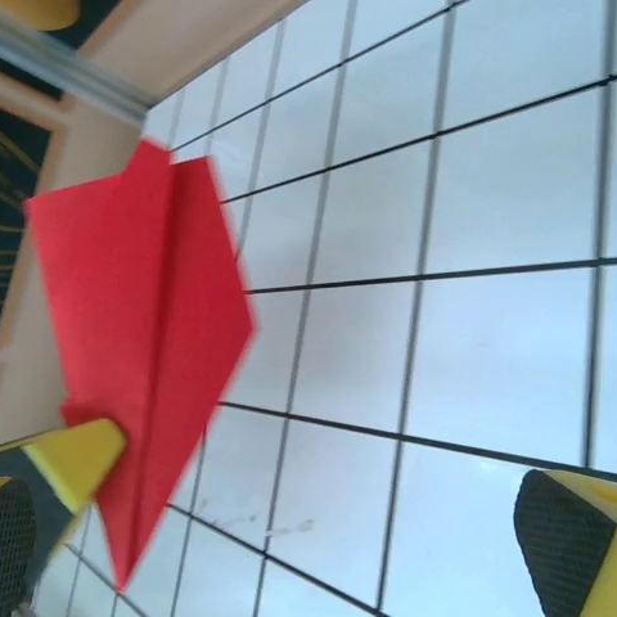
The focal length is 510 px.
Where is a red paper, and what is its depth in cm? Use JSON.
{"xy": [148, 302], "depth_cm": 23.4}
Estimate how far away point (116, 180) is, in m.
0.239
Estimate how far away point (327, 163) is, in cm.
41.7
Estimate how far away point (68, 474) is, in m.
0.209
